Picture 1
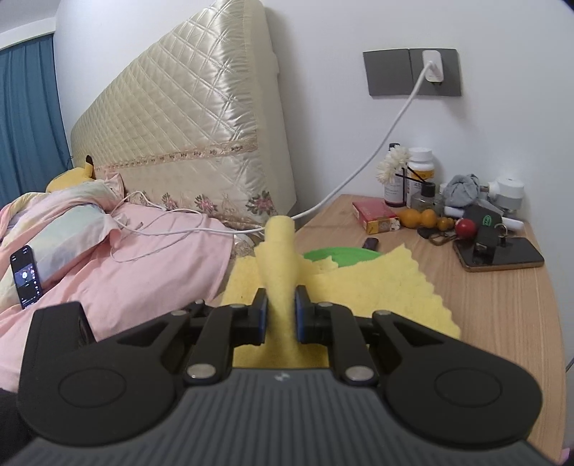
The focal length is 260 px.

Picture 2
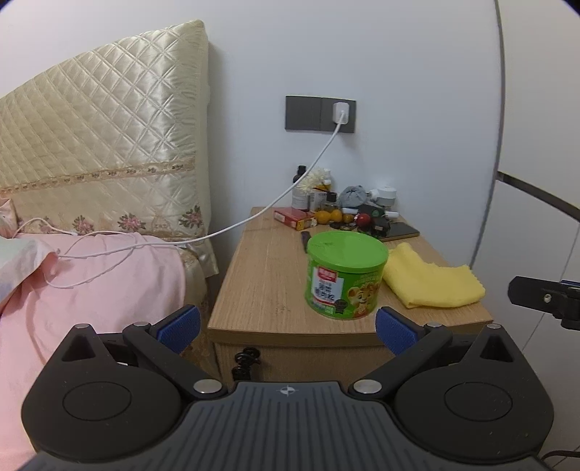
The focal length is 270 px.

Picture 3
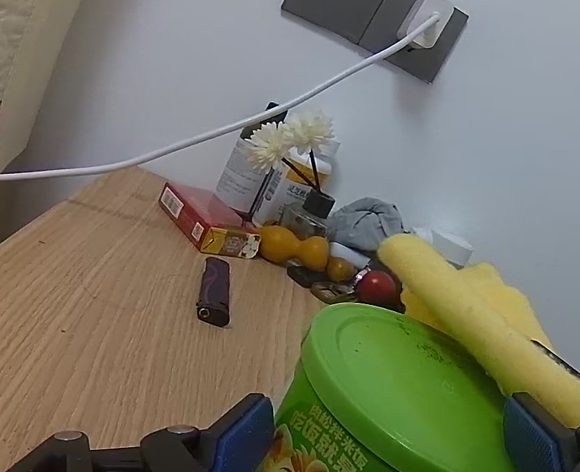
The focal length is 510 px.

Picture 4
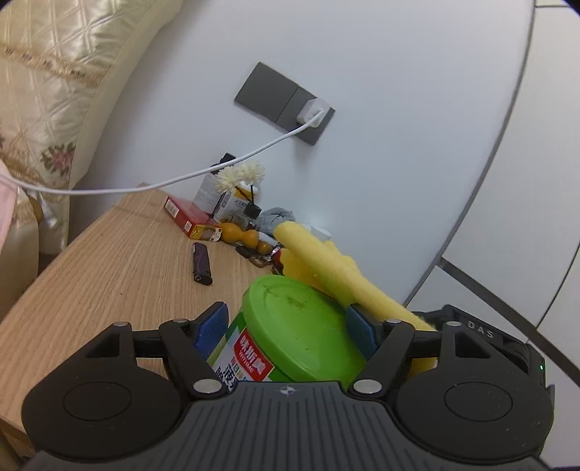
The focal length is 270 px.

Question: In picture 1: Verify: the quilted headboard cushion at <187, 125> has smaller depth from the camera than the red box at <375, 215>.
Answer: no

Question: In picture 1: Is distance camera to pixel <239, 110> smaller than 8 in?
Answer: no

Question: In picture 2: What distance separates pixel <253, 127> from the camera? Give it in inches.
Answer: 24.0 in

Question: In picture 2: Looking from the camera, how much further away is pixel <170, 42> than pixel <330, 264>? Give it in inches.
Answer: 5.0 in

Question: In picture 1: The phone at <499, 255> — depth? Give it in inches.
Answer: 10.2 in

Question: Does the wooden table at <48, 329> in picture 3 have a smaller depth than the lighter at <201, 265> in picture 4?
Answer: yes

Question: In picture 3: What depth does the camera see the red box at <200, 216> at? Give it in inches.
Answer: 15.2 in

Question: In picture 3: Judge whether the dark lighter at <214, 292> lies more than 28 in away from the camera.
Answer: no

